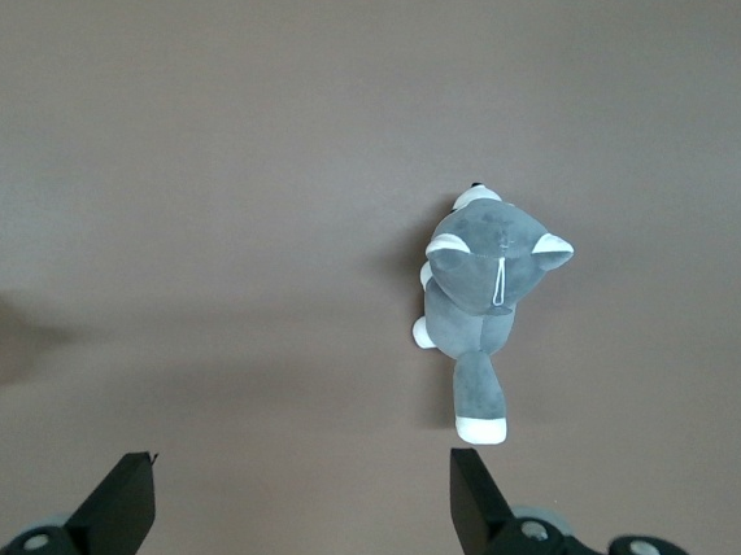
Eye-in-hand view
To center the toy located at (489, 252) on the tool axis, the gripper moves 15.8 centimetres to the right and 4.5 centimetres up.
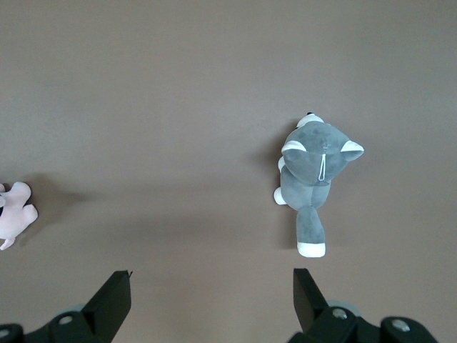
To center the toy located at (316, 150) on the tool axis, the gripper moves 15.8 centimetres to the right and 6.2 centimetres up.
